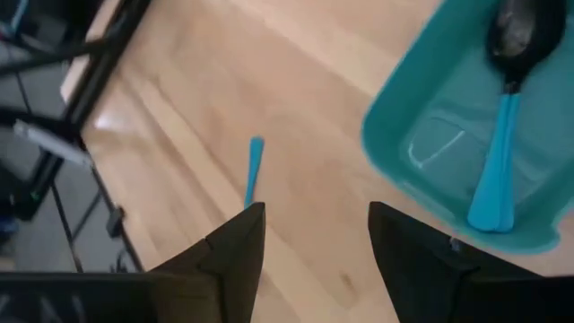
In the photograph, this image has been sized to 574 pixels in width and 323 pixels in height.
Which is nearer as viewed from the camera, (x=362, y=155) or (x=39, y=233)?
(x=362, y=155)

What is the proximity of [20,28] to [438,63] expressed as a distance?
279.4 centimetres

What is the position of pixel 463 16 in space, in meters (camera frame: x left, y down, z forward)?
(-0.139, -0.116, 0.228)

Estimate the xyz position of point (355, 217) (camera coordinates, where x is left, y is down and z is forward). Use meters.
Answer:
(-0.071, 0.057, 0.305)

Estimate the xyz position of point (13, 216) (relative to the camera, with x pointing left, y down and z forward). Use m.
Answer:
(0.642, 0.125, 0.675)

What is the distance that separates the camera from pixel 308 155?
1.130 feet

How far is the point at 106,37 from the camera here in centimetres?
57.4

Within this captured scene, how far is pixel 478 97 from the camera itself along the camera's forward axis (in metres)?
0.258

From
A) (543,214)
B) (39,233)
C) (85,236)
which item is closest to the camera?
(543,214)

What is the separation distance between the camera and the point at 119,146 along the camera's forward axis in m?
0.558

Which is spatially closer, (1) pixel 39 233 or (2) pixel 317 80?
(2) pixel 317 80

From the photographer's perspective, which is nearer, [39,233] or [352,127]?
[352,127]

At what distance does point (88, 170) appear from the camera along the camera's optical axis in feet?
1.996

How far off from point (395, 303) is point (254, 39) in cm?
40.3

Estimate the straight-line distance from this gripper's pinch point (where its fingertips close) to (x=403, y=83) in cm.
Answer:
17.2

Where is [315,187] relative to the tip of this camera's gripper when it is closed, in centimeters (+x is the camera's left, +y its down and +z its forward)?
(-2.0, 1.0, 22.5)

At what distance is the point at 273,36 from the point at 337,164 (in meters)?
0.204

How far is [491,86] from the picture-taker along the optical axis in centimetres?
25.5

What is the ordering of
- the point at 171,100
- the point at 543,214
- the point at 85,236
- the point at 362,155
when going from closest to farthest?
1. the point at 543,214
2. the point at 362,155
3. the point at 171,100
4. the point at 85,236

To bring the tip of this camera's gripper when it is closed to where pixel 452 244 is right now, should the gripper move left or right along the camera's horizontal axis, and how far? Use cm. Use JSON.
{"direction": "right", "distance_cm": 3.0}

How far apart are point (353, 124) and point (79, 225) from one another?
2639 millimetres

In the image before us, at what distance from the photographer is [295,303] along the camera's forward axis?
0.326 metres

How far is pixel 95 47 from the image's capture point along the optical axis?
56.8 cm

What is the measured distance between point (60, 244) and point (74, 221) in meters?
0.275

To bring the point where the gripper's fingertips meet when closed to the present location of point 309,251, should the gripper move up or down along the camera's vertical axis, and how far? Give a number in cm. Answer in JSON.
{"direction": "down", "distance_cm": 8.1}

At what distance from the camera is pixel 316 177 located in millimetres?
336

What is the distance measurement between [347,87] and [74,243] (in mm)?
2691
